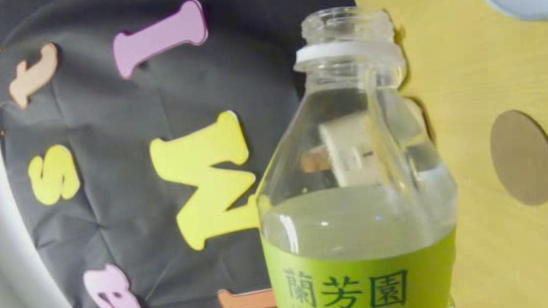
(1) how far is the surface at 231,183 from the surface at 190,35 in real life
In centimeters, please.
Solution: They're about 46 centimetres apart.
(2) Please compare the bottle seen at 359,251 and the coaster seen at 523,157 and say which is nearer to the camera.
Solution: Pretty sure it's the bottle.
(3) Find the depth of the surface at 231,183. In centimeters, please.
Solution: The camera is 82 centimetres from the surface at 231,183.
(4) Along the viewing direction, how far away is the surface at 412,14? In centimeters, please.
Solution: Looks like 45 centimetres.
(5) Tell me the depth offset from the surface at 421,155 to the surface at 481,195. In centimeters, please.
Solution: The surface at 481,195 is 32 centimetres farther back.
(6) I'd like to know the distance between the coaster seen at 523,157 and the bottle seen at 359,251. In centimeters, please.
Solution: Somewhere around 30 centimetres.
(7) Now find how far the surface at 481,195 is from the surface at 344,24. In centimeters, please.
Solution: Approximately 43 centimetres.
